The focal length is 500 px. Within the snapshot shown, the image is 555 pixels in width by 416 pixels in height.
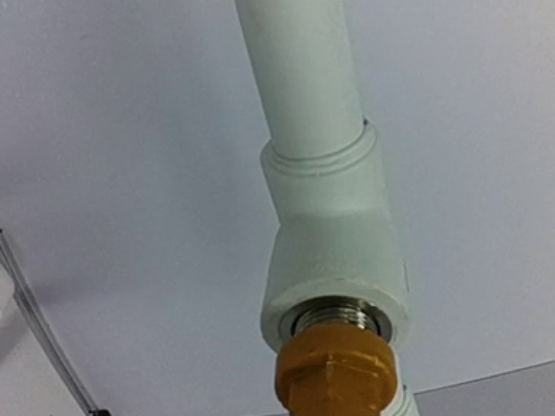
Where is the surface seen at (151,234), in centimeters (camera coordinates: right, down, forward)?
(-13.3, 2.8, 51.1)

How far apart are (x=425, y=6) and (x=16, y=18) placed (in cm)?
39.2

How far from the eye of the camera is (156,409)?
620 mm

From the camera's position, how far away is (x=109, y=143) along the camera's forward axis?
475 mm

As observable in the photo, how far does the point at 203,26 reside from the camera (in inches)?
16.61

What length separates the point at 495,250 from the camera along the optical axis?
18.93 inches

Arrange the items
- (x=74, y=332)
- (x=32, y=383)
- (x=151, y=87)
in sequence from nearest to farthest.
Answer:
(x=151, y=87), (x=32, y=383), (x=74, y=332)

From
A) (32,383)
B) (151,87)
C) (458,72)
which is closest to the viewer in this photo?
(458,72)

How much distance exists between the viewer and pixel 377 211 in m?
0.14

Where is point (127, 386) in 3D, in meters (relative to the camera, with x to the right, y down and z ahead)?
(-0.200, 0.231, 0.608)

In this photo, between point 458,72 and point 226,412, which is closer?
point 458,72

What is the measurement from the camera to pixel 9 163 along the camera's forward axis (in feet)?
1.62

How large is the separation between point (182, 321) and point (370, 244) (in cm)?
46.3

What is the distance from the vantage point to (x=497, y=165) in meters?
0.45

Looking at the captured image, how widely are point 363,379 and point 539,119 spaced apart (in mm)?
417

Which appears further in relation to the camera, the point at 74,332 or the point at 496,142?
the point at 74,332

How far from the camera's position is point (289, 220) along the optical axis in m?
0.14

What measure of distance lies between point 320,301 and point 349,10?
35.0 centimetres

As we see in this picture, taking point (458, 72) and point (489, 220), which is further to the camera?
point (489, 220)

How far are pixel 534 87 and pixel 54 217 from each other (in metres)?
0.51

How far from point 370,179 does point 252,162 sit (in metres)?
0.34

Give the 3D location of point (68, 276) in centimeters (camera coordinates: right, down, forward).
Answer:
(-24.4, 7.9, 54.4)

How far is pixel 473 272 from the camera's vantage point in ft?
1.62
